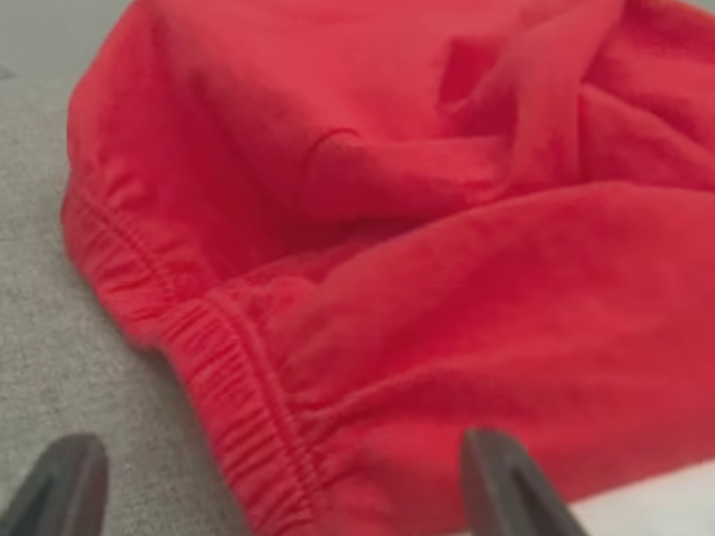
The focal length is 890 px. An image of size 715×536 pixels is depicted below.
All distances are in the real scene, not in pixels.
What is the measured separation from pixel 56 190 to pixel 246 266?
8.0cm

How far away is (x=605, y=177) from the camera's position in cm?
14.0

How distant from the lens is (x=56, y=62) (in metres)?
0.595

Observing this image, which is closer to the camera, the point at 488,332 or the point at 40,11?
the point at 488,332

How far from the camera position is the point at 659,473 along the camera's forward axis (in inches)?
4.11

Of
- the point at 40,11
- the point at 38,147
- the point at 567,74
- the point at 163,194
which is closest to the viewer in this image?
the point at 567,74

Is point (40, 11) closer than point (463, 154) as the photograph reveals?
No

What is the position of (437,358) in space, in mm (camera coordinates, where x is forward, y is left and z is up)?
(116, -10, -12)

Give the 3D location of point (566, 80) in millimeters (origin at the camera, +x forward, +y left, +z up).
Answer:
(150, -33, 30)

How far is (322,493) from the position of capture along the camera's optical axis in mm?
116

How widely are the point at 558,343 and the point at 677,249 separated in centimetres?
2.0

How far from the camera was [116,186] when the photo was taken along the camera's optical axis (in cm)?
19.6

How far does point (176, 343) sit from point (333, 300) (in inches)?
1.53

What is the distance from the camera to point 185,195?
0.639ft

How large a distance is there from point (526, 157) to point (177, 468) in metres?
0.083

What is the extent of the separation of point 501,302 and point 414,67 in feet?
0.276

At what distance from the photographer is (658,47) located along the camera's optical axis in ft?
0.539

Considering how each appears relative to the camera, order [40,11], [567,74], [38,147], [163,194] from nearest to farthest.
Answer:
[567,74] < [163,194] < [38,147] < [40,11]

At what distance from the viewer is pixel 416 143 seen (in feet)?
0.536

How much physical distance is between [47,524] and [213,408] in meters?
0.053

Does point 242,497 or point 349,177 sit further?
point 349,177

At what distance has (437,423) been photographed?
0.112 metres

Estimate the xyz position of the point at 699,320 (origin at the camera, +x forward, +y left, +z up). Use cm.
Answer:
(11.3, -4.2, -0.7)
